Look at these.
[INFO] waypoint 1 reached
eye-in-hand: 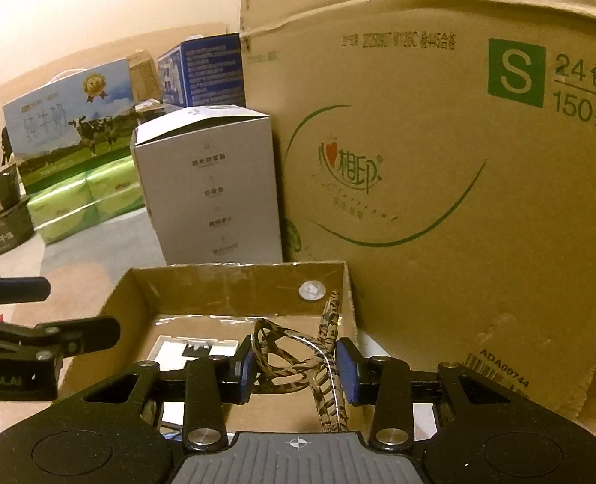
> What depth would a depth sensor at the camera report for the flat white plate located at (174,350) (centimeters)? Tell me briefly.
Estimated at 27.1 centimetres.
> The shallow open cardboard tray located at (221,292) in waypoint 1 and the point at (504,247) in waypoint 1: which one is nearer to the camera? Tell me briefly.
the point at (504,247) in waypoint 1
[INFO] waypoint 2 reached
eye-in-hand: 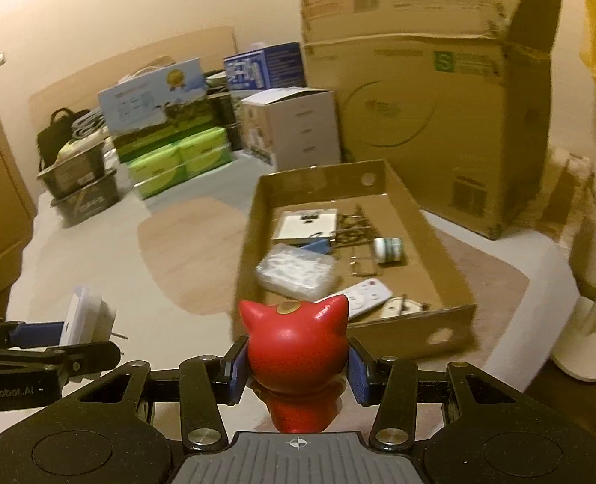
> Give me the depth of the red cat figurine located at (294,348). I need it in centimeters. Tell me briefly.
About 10.9 centimetres.
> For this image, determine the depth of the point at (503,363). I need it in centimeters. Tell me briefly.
It's 25.3 centimetres away.
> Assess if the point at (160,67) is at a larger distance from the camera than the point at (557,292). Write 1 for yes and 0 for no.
1
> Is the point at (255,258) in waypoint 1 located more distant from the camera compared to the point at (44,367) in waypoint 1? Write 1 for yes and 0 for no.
1
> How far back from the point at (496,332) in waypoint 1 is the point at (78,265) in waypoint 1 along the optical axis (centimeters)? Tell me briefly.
The gap is 25.8 centimetres.
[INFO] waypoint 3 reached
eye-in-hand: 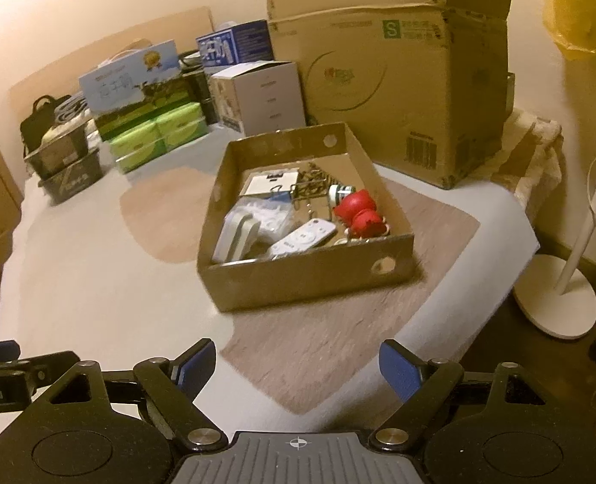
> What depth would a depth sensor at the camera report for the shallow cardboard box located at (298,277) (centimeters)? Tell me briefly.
30.7 centimetres, roughly.
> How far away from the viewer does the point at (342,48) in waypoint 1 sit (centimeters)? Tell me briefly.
Close to 18.6 centimetres.
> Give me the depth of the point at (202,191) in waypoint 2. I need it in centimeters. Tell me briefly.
Somewhere near 67.8 centimetres.
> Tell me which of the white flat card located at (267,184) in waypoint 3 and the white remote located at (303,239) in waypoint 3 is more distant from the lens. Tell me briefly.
The white flat card is the farther one.
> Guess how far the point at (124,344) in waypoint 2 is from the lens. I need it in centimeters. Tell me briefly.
It's roughly 34.0 centimetres from the lens.
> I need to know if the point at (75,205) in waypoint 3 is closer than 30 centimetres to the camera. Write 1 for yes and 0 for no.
0
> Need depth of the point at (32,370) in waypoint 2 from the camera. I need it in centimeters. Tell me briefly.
9.5 centimetres or so.
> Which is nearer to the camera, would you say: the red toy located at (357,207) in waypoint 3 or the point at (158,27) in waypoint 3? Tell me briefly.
The red toy located at (357,207) in waypoint 3 sits closer.
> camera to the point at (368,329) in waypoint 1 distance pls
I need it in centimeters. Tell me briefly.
Somewhere near 27.6 centimetres.
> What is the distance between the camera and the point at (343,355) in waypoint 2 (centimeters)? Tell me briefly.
Approximately 11.6 centimetres.
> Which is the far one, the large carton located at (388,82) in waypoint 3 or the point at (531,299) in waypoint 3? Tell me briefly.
I'd go with the point at (531,299) in waypoint 3.
